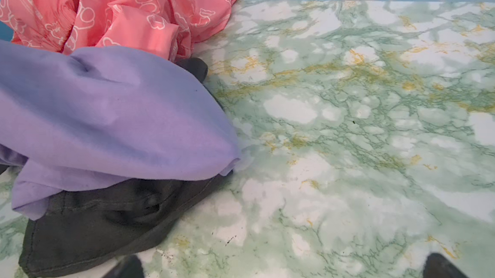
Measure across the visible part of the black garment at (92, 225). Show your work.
Real size ≈ 23.3 cm
Opposite edges: (23, 243), (205, 196)
Apparent size = sqrt((205 - 23)^2 + (243 - 196)^2) = 188 px
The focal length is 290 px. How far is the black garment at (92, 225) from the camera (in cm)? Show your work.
Depth = focal length * real size / apparent size = 290 * 23.3 / 188 = 35.9 cm
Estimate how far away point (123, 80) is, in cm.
28.9
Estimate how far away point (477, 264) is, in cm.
25.2
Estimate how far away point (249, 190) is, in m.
0.353
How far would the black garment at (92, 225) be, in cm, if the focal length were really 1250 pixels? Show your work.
Depth = focal length * real size / apparent size = 1250 * 23.3 / 188 = 154.9 cm
